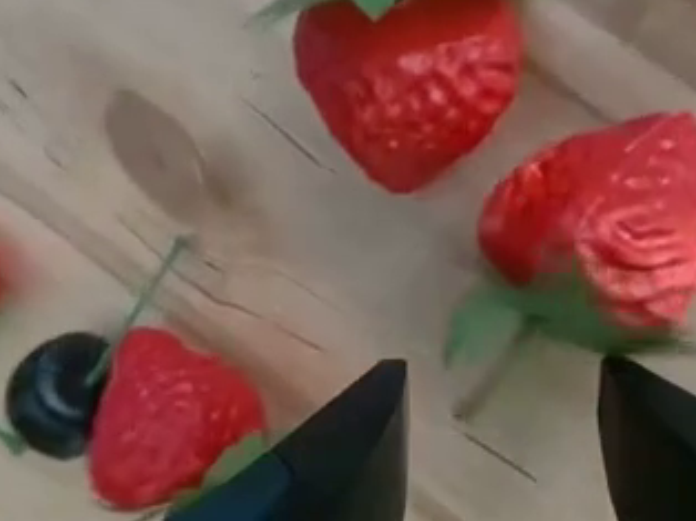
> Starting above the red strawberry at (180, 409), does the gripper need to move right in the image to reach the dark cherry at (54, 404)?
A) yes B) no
B
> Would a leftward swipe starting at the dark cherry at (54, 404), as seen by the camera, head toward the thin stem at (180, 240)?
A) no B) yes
A
